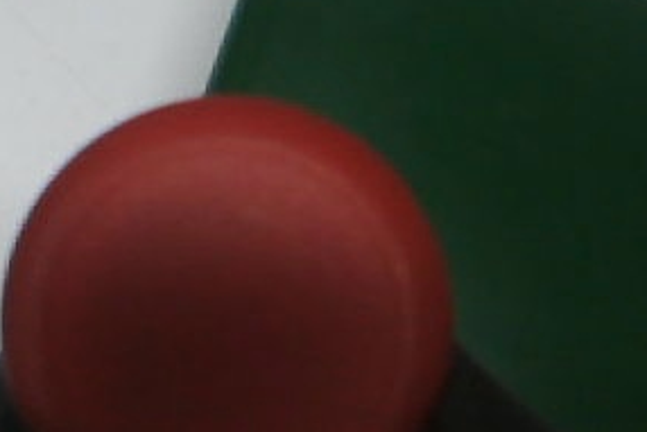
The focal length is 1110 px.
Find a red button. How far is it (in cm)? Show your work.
Pixel: (229, 317)
Opposite edges: (25, 224), (421, 422)
Span in the image = sqrt((421 - 25)^2 + (422 - 224)^2) = 443 px
True span ≈ 3.8 cm
Depth = focal length * true span / span in the image = 1110 * 3.8 / 443 = 9.5 cm
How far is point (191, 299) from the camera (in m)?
0.092
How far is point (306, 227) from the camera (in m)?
0.094
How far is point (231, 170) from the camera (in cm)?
9.5
